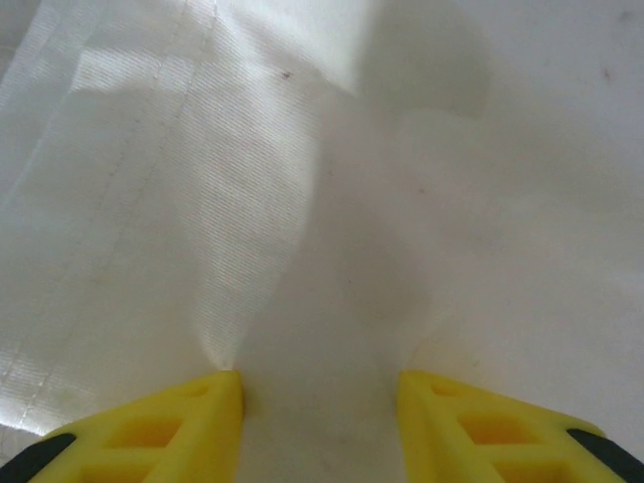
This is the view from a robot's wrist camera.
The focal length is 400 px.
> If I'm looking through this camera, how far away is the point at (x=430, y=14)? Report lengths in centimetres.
9 cm
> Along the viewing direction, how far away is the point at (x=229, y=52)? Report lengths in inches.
3 in
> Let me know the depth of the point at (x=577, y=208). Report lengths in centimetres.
10 cm
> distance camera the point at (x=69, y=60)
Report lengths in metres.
0.09 m
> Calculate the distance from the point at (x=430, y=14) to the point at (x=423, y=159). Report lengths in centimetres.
3 cm
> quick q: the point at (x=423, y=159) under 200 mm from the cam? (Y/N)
Y
